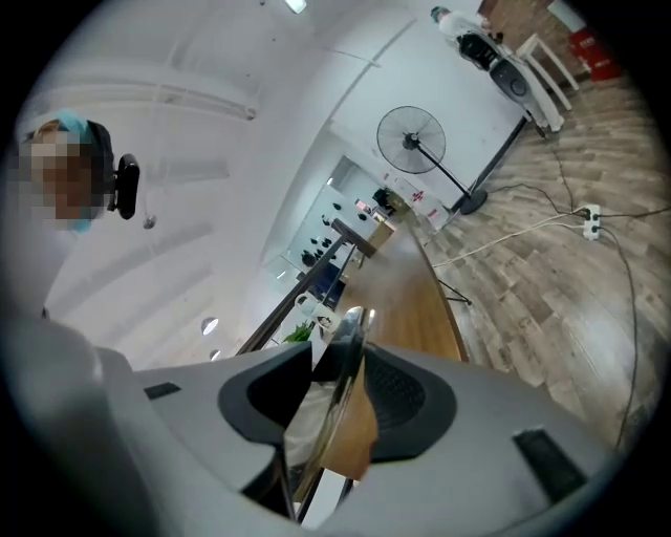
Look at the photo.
* **measured depth of the point at (255,158):** 2.27 m.
* **the point at (217,150) to the point at (261,330) dist:** 3.20 m.
* **the point at (281,181) distance from lens:** 2.35 m.
